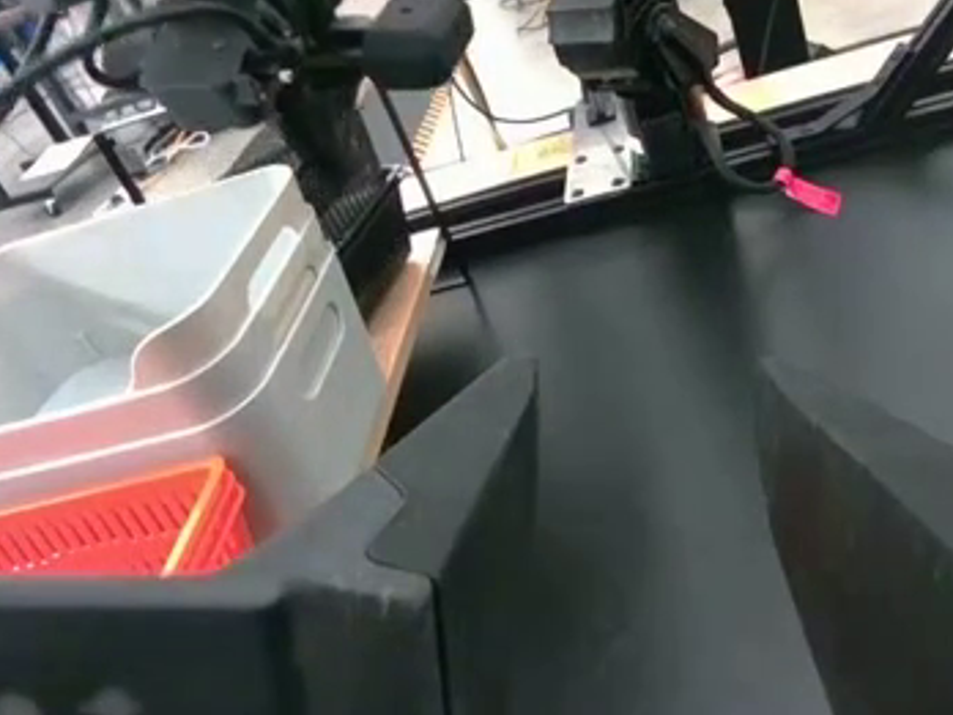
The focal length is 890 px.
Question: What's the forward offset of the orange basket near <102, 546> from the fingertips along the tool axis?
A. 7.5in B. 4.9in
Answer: A.

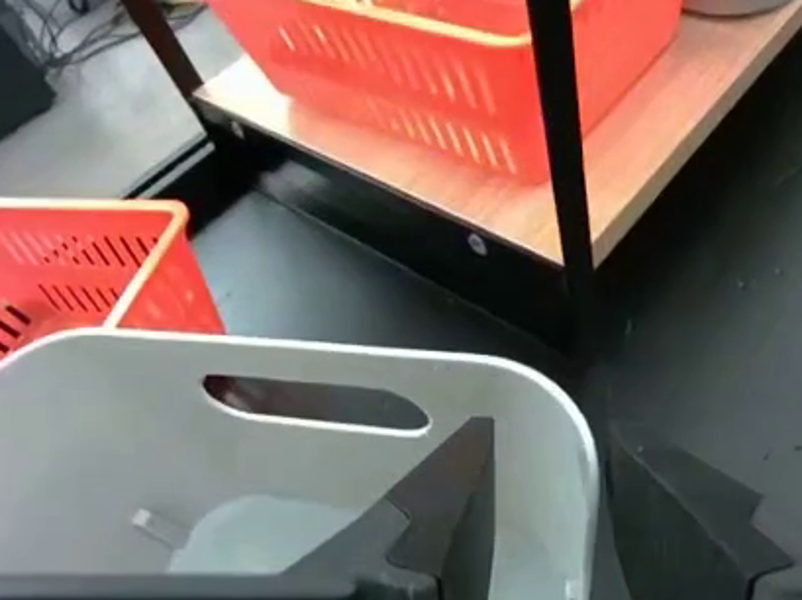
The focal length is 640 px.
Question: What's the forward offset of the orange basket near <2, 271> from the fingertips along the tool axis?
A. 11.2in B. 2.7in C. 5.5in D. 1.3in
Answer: C.

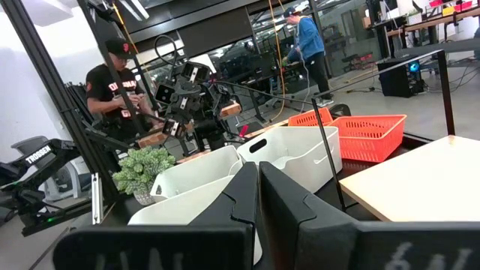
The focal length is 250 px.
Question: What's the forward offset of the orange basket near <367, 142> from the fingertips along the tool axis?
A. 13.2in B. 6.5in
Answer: A.

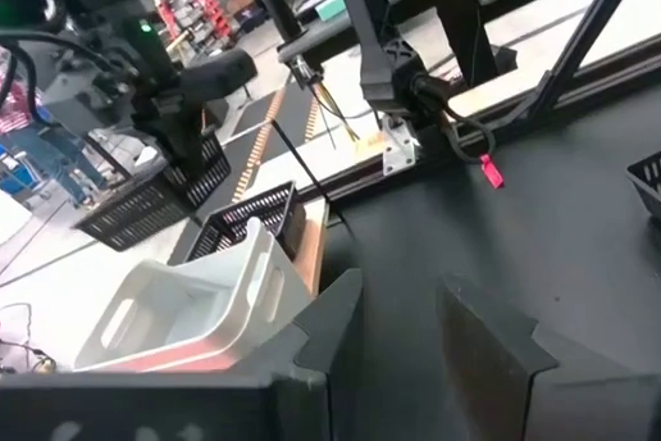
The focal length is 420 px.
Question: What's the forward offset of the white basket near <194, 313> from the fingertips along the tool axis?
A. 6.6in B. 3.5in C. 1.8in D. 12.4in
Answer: D.

